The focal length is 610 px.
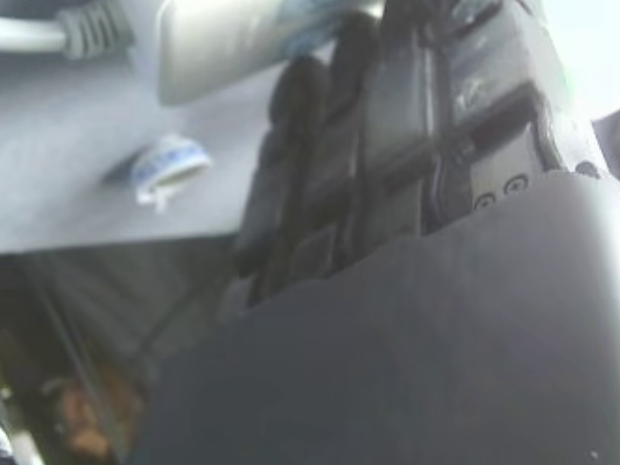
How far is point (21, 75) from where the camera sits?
177 mm

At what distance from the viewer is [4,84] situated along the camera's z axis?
0.177 m

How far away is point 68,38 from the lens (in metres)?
0.138

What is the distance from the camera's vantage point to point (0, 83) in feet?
0.573
